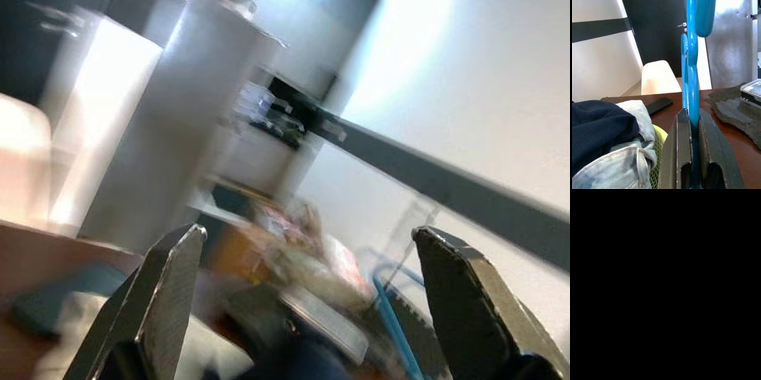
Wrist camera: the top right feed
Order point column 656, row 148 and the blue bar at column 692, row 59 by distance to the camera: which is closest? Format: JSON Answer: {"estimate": "blue bar at column 692, row 59"}
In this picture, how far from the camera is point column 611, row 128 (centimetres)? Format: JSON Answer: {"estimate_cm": 24.2}
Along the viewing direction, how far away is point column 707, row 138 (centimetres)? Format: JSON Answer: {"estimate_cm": 7.3}
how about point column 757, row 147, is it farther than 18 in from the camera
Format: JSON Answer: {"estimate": false}
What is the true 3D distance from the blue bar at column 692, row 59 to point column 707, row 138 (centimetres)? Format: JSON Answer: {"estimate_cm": 4.4}
